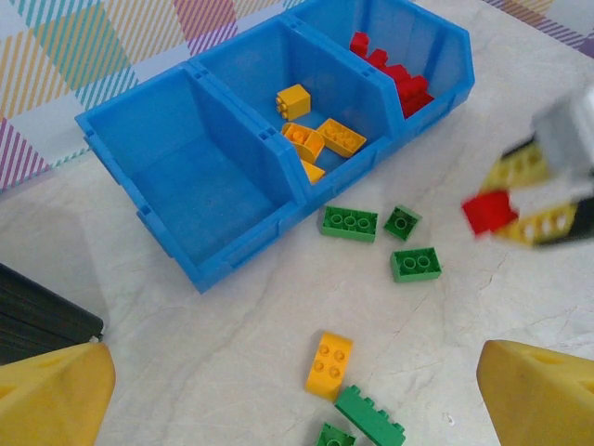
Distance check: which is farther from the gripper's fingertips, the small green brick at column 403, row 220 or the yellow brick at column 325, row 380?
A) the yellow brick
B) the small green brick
B) the small green brick
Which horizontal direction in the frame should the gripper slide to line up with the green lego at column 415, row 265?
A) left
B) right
B) right
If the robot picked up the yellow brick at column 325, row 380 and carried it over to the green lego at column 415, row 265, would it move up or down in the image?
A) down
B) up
B) up
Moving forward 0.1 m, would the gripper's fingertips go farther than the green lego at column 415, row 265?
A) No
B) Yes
A) No
